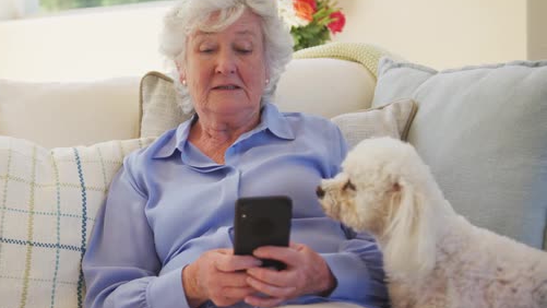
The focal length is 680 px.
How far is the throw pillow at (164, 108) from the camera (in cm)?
173.1
